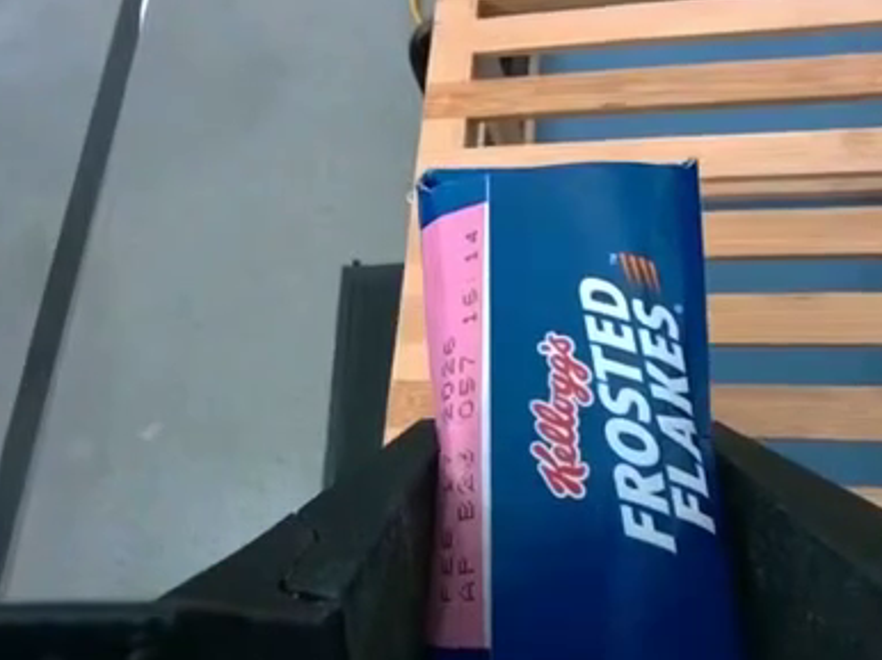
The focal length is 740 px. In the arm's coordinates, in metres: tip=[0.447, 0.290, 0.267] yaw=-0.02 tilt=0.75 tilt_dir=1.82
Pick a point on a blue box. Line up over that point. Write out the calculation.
Blue box: pixel (579, 430)
Where the gripper would land: (570, 451)
Offset right in the image ≈ 0.004 m
Offset up in the image ≈ -0.003 m
Image right, in the arm's axes = (cos(yaw), sin(yaw)) = (cos(-0.02), sin(-0.02)) = (1.000, -0.020)
Image up, in the arm's axes = (-sin(yaw), cos(yaw)) = (0.020, 1.000)
Move = offset right × image right + offset up × image up = 0.004 × (1.000, -0.020) + (-0.003) × (0.020, 1.000) = (0.004, -0.003) m
New position = tip + move = (0.447, 0.290) + (0.004, -0.003) = (0.451, 0.287) m
Length of the move = √(0.004² + (-0.003)²) = 0.005 m
Lined up already (within 0.02 m)? 0.005 < 0.02, so yes
